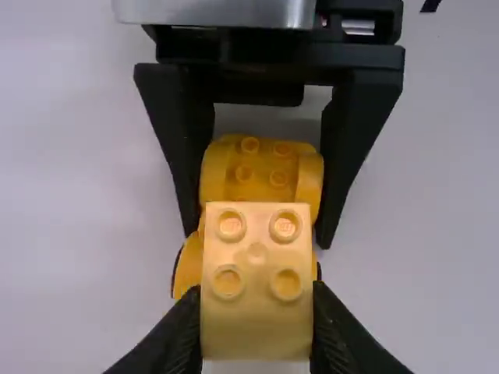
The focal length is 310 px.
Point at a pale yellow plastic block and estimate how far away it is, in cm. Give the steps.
Position in the image: (257, 278)
Endpoints: (255, 359), (259, 203)
Apparent size = sqrt((259 - 255)**2 + (359 - 203)**2) = 156 px
True size ~ 4.4 cm
Distance = focal length * true size / apparent size = 310 * 4.4 / 156 = 8.7 cm
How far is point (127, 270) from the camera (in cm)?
15.1
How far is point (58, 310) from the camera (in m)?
0.143
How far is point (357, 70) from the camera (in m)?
0.111
